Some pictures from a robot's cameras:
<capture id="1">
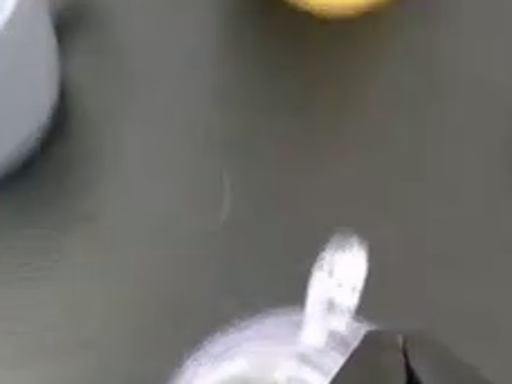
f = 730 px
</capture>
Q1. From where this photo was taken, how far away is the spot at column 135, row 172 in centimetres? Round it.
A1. 26

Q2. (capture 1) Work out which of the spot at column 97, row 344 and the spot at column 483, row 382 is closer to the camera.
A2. spot at column 483, row 382

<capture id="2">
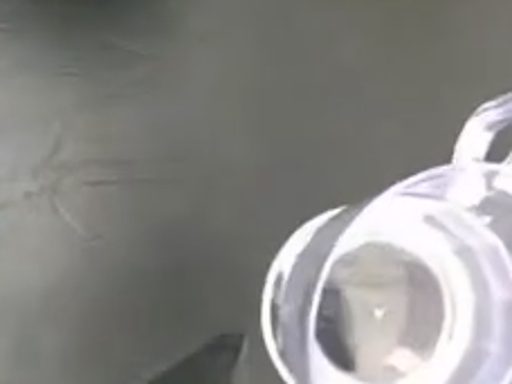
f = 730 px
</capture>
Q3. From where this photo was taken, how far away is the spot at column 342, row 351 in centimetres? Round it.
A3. 19

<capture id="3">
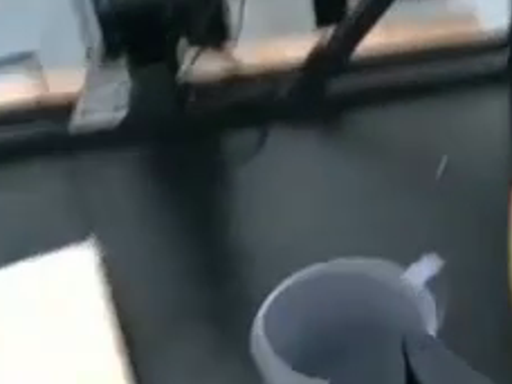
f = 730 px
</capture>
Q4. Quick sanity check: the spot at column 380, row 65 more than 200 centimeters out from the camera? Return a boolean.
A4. False

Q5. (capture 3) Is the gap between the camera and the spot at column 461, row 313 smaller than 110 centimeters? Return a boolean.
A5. True

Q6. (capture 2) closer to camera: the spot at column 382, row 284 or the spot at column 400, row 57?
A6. spot at column 382, row 284

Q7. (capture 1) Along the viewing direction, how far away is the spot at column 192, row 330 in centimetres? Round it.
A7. 24

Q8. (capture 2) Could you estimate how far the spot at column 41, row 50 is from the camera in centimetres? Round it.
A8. 21

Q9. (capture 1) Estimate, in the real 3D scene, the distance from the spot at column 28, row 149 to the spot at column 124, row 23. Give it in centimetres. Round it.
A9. 6

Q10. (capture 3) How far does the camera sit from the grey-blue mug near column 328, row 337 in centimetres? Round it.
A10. 39

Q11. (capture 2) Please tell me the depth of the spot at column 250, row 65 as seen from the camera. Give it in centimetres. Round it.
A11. 22

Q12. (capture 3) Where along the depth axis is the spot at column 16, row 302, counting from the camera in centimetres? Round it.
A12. 47

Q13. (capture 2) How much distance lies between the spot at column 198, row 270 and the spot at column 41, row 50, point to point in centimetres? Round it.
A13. 7

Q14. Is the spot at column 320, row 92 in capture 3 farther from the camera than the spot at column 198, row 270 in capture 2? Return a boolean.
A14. True

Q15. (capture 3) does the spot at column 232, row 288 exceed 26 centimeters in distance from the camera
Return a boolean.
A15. True

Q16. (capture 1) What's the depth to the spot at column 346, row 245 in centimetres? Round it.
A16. 26

